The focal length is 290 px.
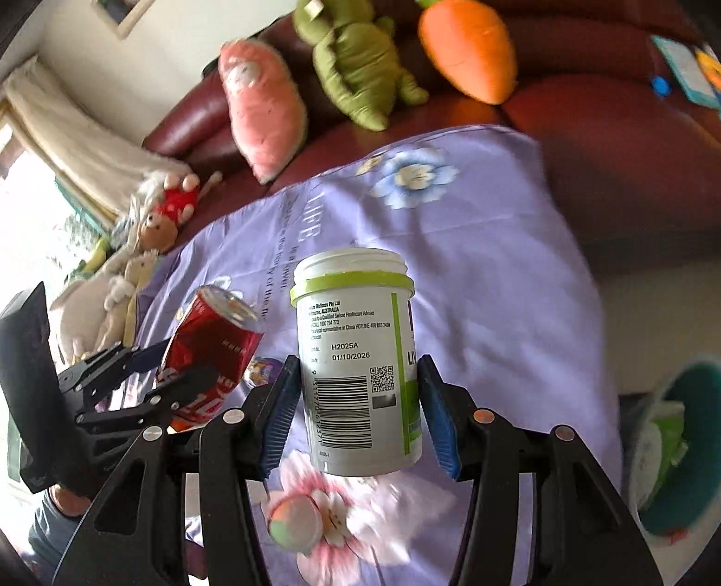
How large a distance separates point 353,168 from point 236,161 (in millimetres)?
796

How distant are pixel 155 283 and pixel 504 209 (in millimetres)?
804

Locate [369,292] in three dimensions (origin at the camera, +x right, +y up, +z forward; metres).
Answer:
(0.003, 0.000, 0.104)

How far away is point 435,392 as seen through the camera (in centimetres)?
9.1

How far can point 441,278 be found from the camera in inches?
11.38

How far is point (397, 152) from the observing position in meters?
0.440

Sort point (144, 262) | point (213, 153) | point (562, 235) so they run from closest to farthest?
point (562, 235)
point (144, 262)
point (213, 153)

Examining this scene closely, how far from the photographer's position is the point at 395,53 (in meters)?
0.564

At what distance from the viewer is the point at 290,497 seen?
0.750ft

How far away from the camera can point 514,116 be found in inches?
19.56

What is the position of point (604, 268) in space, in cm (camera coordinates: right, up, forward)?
(39.9, 4.0, 33.8)

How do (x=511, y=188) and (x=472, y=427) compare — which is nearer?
(x=472, y=427)

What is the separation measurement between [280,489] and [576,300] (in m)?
0.354

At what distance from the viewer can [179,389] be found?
0.467 feet

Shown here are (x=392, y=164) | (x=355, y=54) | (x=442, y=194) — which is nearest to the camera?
(x=442, y=194)

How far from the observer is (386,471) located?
89mm

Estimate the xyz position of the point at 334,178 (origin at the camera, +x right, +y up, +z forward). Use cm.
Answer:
(-4.7, 20.5, 48.2)

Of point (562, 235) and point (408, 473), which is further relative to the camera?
point (562, 235)

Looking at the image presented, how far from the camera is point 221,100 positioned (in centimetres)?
83.9

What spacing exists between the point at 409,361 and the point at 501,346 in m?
0.164

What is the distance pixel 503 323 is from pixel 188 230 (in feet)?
3.335

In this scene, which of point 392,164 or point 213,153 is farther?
point 213,153

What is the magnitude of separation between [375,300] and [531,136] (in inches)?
22.49
